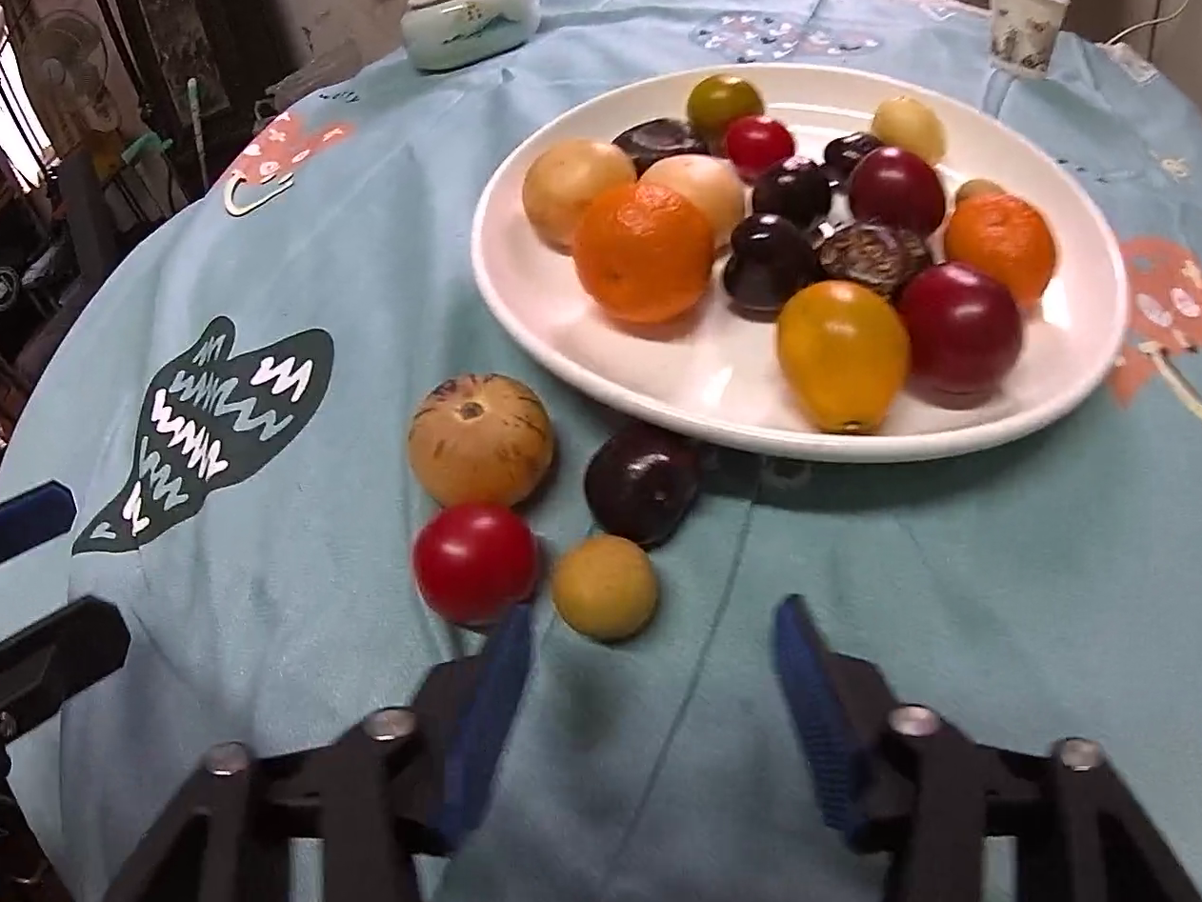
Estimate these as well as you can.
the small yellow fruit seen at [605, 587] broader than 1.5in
No.
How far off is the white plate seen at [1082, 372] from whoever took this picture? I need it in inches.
The depth is 5.4in.
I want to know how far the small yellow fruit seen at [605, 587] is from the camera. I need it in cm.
Estimated at 13.3cm.
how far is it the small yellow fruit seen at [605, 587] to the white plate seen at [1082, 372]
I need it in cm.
Around 14.8cm.
